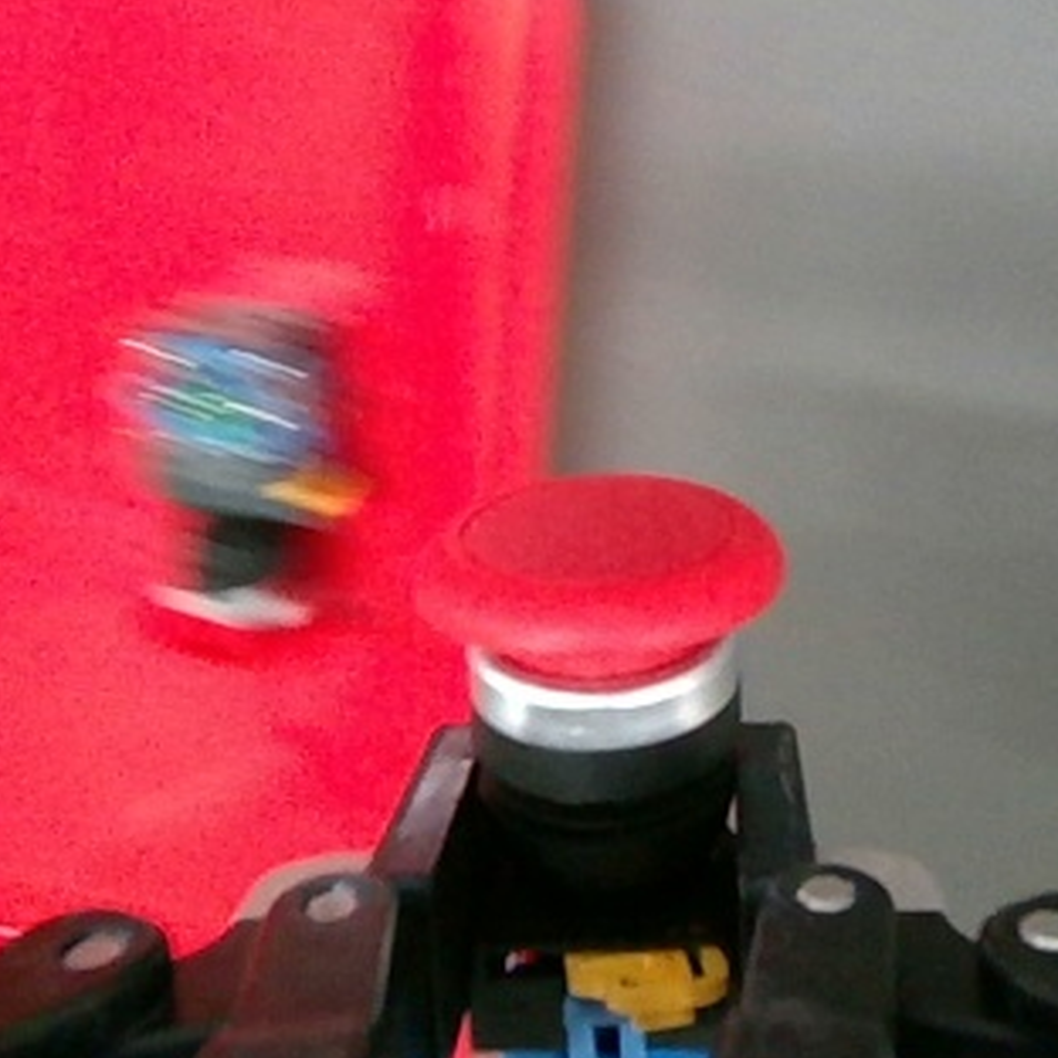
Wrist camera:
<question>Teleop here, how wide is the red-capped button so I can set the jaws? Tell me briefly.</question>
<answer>About 0.038 m.</answer>
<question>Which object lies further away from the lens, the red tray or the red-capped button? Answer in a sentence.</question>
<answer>That would be the red tray.</answer>
